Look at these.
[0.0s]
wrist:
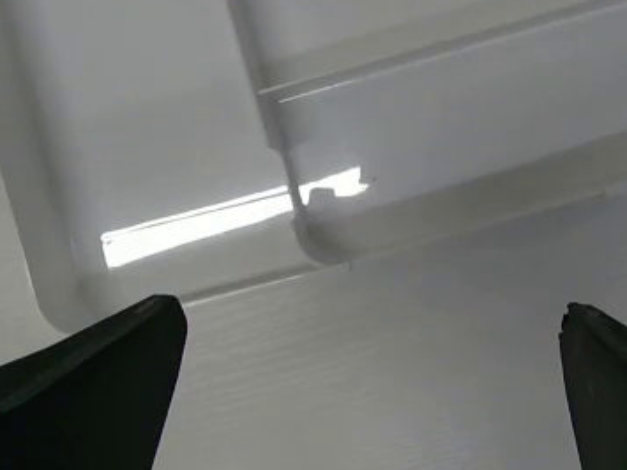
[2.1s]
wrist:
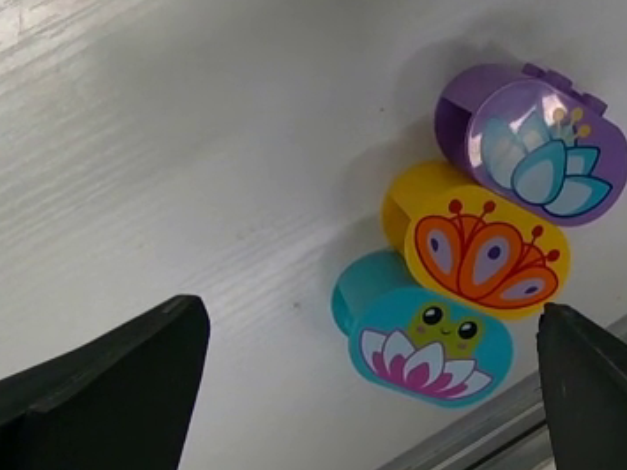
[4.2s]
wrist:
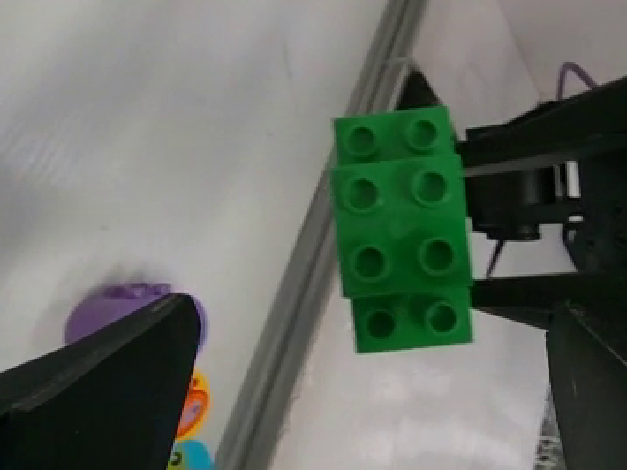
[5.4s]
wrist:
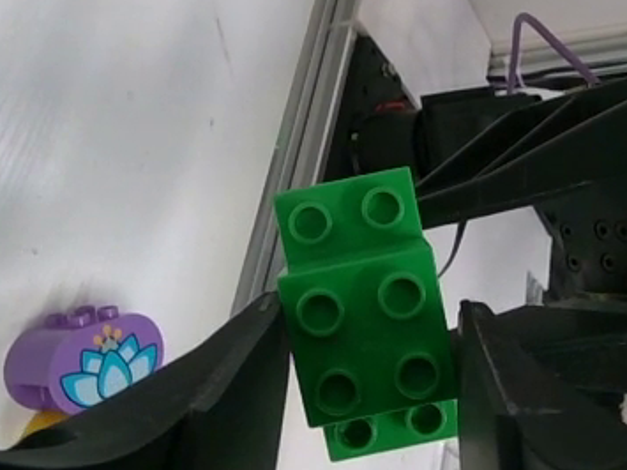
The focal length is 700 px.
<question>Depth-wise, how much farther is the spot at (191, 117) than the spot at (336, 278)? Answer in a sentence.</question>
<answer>Measured from the camera, the spot at (191, 117) sits behind the spot at (336, 278) by 27.6 centimeters.</answer>
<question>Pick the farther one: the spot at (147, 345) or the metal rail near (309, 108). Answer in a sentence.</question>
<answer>Of the pair the spot at (147, 345) and the metal rail near (309, 108), the one farther out is the metal rail near (309, 108).</answer>
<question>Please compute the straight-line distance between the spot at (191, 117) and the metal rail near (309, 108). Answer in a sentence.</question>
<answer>The distance of the spot at (191, 117) from the metal rail near (309, 108) is about 12.5 centimeters.</answer>
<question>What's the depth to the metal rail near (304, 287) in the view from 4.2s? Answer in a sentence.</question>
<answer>In camera coordinates, the metal rail near (304, 287) in the view from 4.2s has a depth of 49.7 centimeters.</answer>
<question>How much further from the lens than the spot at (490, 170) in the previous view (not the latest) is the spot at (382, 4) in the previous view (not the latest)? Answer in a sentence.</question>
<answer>The depth of the spot at (382, 4) in the previous view (not the latest) exceeds that of the spot at (490, 170) in the previous view (not the latest) by 37.7 centimeters.</answer>
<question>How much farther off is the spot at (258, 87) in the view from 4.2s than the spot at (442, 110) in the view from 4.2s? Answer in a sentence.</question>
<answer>The additional distance from the camera to the spot at (258, 87) in the view from 4.2s, beyond the spot at (442, 110) in the view from 4.2s, is 27.7 centimeters.</answer>
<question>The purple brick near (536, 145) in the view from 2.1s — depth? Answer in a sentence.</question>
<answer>In camera coordinates, the purple brick near (536, 145) in the view from 2.1s has a depth of 21.4 centimeters.</answer>
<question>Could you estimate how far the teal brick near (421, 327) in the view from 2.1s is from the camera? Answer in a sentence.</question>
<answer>The camera is separated from the teal brick near (421, 327) in the view from 2.1s by 23.1 centimeters.</answer>
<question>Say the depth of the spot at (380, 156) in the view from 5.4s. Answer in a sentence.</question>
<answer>In camera coordinates, the spot at (380, 156) in the view from 5.4s has a depth of 52.2 centimeters.</answer>
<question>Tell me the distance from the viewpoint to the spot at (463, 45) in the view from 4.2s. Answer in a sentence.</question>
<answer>The spot at (463, 45) in the view from 4.2s has a depth from the camera of 69.0 centimeters.</answer>
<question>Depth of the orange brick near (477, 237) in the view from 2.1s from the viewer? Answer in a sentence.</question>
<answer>The distance between the lens and the orange brick near (477, 237) in the view from 2.1s is 22.3 centimeters.</answer>
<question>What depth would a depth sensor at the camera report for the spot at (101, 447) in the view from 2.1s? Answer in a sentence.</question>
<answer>The range from the camera to the spot at (101, 447) in the view from 2.1s is 10.3 centimeters.</answer>
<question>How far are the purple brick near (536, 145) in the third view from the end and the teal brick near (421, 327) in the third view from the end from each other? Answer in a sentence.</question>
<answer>Measured point to point, the purple brick near (536, 145) in the third view from the end and the teal brick near (421, 327) in the third view from the end are 7.1 centimeters apart.</answer>
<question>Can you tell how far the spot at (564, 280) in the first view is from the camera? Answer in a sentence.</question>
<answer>The z-distance from the camera to the spot at (564, 280) in the first view is 32.3 centimeters.</answer>
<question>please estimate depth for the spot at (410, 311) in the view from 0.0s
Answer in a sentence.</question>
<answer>From where the picture was taken, the spot at (410, 311) in the view from 0.0s is about 33.2 centimeters away.</answer>
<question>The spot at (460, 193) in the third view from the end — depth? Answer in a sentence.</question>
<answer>The distance between the camera and the spot at (460, 193) in the third view from the end comes out to 21.7 centimeters.</answer>
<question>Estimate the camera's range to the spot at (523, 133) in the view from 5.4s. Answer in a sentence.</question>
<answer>The spot at (523, 133) in the view from 5.4s has a depth from the camera of 19.9 centimeters.</answer>
